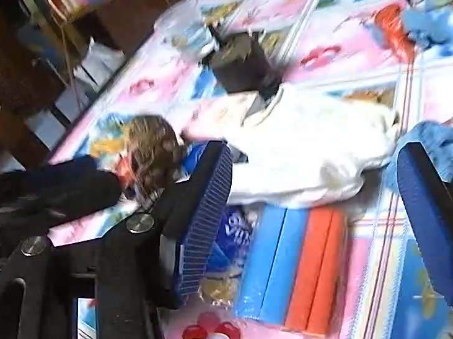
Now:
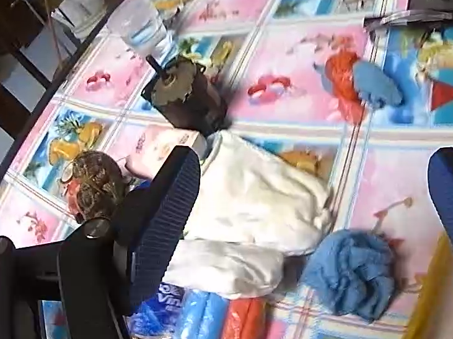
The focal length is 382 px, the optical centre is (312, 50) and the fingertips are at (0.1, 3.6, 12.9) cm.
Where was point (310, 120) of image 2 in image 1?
[365, 69]
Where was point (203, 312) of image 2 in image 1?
[278, 237]
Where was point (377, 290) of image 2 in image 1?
out of view
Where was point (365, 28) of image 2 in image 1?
out of view
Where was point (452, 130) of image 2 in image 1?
out of view
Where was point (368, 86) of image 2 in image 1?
[416, 25]
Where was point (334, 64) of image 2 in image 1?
[382, 16]
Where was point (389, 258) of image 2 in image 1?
out of view
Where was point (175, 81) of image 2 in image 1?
[232, 48]
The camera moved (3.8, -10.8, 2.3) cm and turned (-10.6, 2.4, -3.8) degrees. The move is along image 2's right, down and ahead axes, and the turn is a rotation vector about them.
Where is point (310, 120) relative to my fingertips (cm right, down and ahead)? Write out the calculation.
In image 1: (365, 69)
Lens distortion: small
Corrected for the turn = (365, 69) rotated by (10.6, -2.4, 3.8) degrees = (350, 1)
Parallax in y = 1 - 120 = -119 px
Pixels from centre = 1 - 50 = -49 px
Depth = (focal length * move down - pixels from centre * move ahead) / parallax = (382 * (-10.8) - (-49) * 2.3) / (-119) = (-4125.6 - (-112.7)) / (-119) = -4012.9 / (-119) = 33.7 cm
Right of the camera = (x - centre x) * depth / focal length = (310 - 312) * 33.7 / 382 = -0.2 cm
Down from the camera = (y - centre y) * depth / focal length = (120 - 50) * 33.7 / 382 = 6.2 cm
From the fingertips = (right, down, depth) - fingertips = (-0.2, 6.2, 33.7) - (0.1, 3.6, 12.9) = (-0.3, 2.6, 20.8) cm
Would closing now pinch that exact spot? no
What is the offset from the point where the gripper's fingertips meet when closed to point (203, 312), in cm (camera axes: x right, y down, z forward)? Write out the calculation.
In image 1: (278, 237)
Lens distortion: too large to triangulate
Depth by eye: about 20.2 cm
Right of the camera: about -7.2 cm
Down from the camera: about 17.5 cm
From the fingertips = (right, down, depth) - fingertips = (-7.2, 17.5, 20.2) - (0.1, 3.6, 12.9) = (-7.3, 13.9, 7.3) cm
Would closing now pinch that exact spot? no
